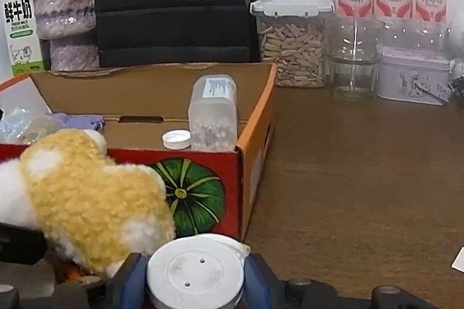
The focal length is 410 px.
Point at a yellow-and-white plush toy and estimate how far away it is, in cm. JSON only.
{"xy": [99, 210], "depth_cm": 18.1}
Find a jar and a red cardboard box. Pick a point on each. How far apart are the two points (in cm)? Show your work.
Jar: at (290, 30), depth ~ 54.9 cm
Red cardboard box: at (141, 102), depth ~ 48.9 cm
Difference across the image ~ 23.3 cm
Depth difference = 54.9 - 48.9 = 6.0 cm
Distance = sqrt(difference across the image**2 + depth difference**2) = sqrt(23.3**2 + 6.0**2) = 24.1 cm
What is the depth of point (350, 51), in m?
0.53
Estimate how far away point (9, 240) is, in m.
0.16
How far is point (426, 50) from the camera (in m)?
0.52
